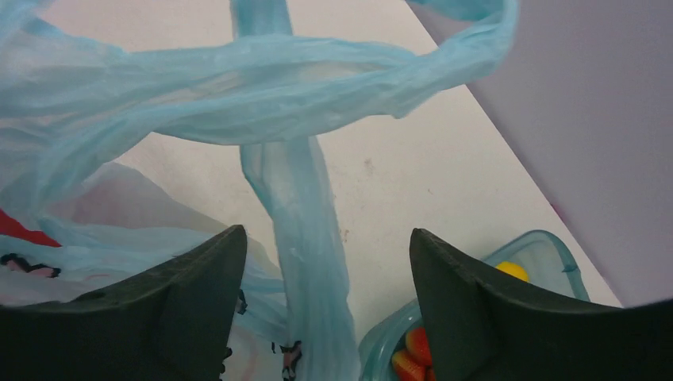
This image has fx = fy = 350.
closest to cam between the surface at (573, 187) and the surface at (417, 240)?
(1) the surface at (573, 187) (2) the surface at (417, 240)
(2) the surface at (417, 240)
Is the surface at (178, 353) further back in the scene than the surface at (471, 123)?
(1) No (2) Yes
(1) No
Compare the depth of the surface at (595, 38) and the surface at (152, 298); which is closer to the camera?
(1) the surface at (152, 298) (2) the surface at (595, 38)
(1) the surface at (152, 298)
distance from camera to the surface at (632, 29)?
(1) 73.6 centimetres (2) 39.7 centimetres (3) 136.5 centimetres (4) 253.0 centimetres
(2) 39.7 centimetres
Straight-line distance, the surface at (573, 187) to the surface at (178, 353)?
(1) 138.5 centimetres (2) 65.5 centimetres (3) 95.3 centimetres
(2) 65.5 centimetres
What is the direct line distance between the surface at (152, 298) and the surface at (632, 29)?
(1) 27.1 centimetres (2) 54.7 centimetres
(2) 54.7 centimetres
